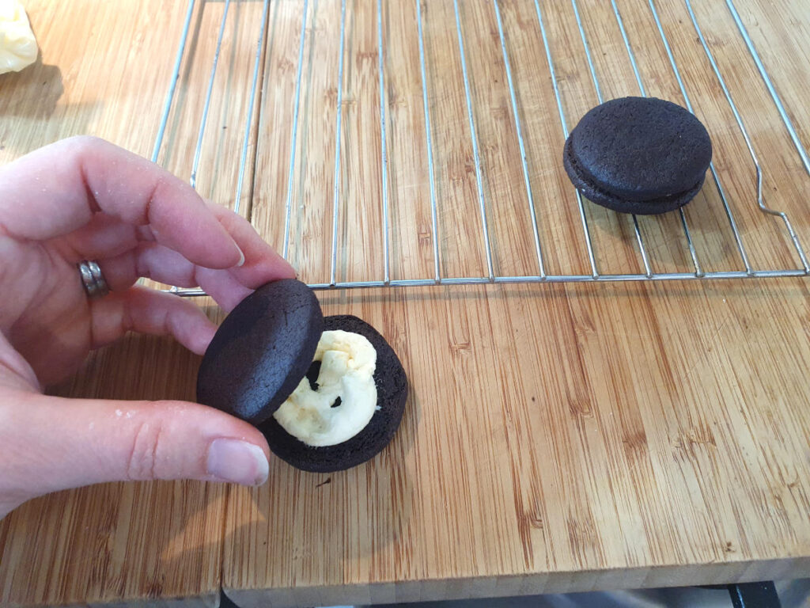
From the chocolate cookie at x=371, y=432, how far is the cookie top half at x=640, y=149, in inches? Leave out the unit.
5.6

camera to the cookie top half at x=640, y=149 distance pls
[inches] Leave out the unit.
11.9

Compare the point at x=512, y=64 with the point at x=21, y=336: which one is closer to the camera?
point at x=21, y=336

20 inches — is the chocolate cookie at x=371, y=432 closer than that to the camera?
Yes

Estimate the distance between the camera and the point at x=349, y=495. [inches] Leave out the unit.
10.3

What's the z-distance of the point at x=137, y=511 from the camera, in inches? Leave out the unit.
10.2

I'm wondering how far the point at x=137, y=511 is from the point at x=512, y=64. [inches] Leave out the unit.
9.3

